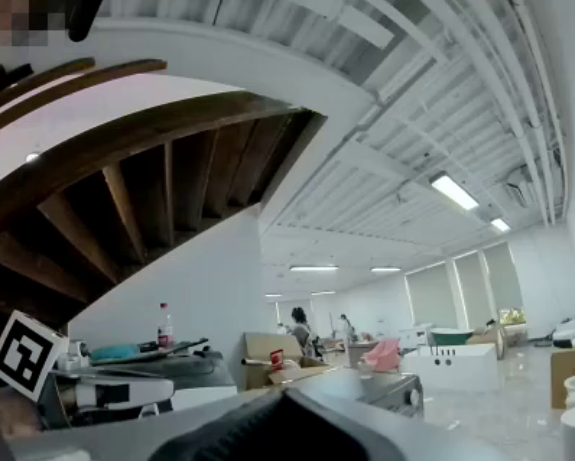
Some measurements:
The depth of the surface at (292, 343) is 1990 millimetres.
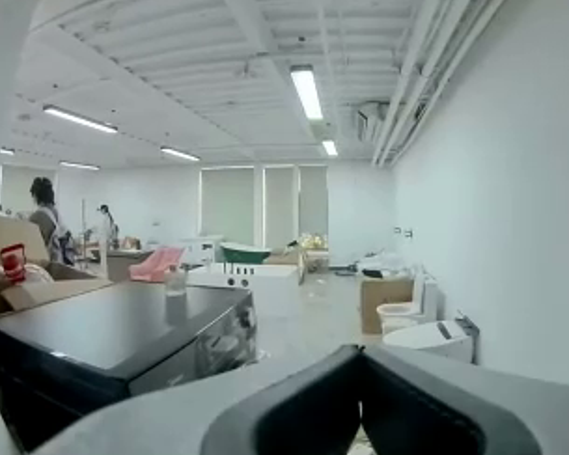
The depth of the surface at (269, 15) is 1930 millimetres.
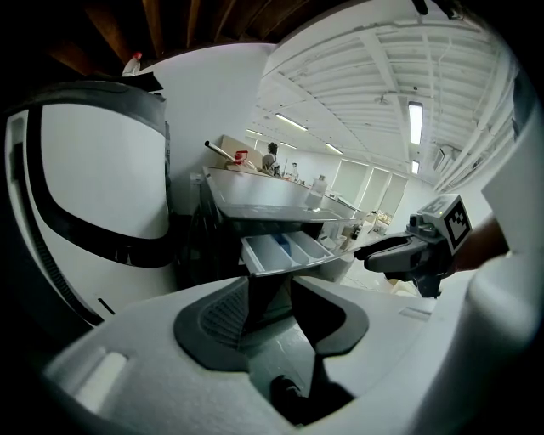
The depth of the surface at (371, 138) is 2883 millimetres.
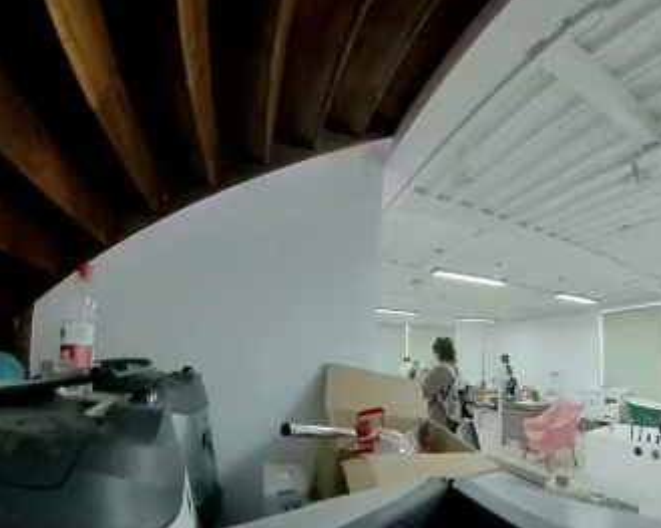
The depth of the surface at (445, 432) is 1222 millimetres.
